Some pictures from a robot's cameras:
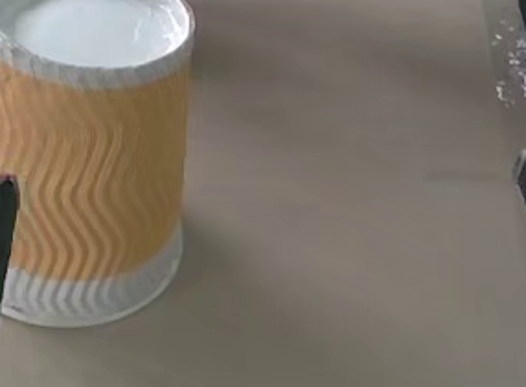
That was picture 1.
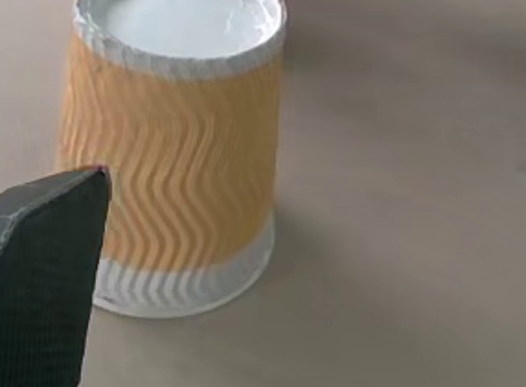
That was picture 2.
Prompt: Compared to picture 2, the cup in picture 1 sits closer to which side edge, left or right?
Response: left

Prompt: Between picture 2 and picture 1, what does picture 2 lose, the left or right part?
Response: right

